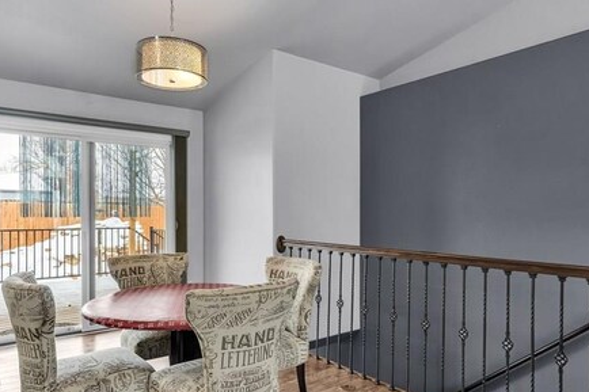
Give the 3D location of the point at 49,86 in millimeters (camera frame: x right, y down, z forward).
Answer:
(-2278, -1017, 4054)

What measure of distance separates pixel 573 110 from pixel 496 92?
2.07 feet

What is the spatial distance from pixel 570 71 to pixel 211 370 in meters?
3.40

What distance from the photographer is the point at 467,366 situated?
396 centimetres

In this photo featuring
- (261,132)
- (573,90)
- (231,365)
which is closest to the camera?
(231,365)

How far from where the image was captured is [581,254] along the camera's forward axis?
325 centimetres

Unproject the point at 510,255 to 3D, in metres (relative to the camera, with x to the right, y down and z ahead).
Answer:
(1.80, 0.50, 3.62)

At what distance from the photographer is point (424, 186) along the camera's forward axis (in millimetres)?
4238

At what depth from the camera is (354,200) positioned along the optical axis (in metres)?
4.64

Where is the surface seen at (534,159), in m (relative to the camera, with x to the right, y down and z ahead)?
(1.93, -0.29, 3.54)

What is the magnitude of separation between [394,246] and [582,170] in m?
1.76

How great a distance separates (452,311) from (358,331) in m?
1.04

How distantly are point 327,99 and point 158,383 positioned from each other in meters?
3.25

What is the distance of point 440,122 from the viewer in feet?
13.6

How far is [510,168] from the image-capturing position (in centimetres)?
367

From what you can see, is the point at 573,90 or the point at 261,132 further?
the point at 261,132

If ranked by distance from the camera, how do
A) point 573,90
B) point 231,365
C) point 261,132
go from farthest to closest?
point 261,132
point 573,90
point 231,365

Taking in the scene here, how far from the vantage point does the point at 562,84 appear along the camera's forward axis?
342 centimetres

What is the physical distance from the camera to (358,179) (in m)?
4.70

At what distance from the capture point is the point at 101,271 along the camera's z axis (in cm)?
441

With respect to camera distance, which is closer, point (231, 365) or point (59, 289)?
point (231, 365)

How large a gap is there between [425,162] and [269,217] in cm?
161
